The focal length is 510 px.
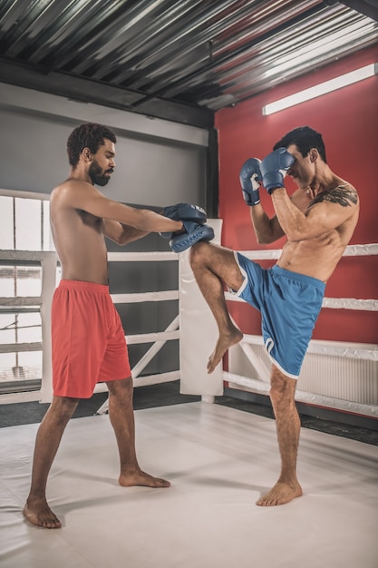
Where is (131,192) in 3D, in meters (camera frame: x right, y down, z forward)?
(-0.51, -0.82, 4.55)

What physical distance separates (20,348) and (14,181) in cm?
127

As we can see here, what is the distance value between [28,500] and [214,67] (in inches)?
134

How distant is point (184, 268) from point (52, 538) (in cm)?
275

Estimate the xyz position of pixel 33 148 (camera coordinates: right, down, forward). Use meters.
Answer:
(-1.22, -1.06, 4.00)

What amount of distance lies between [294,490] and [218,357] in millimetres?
696

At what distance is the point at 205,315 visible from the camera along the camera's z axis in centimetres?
433

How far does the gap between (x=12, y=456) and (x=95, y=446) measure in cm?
49

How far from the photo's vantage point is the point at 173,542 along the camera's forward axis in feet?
6.15

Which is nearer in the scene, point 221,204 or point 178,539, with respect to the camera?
point 178,539

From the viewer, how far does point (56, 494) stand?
2.38 m

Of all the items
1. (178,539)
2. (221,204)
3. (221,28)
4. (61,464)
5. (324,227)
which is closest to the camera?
(178,539)

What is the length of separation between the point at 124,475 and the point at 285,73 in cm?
332

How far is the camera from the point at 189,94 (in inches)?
187

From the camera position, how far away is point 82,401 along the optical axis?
4664 millimetres

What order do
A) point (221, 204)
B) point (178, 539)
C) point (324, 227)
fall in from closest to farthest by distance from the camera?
point (178, 539)
point (324, 227)
point (221, 204)

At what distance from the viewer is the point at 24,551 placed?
1807 millimetres

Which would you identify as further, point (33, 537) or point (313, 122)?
point (313, 122)

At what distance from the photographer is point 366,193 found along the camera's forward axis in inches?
147

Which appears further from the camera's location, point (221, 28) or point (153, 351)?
point (153, 351)

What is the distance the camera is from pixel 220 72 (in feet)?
13.9

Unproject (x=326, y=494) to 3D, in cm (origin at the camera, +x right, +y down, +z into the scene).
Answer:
(64, 98, 238)

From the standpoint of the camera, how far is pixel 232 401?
4555 mm
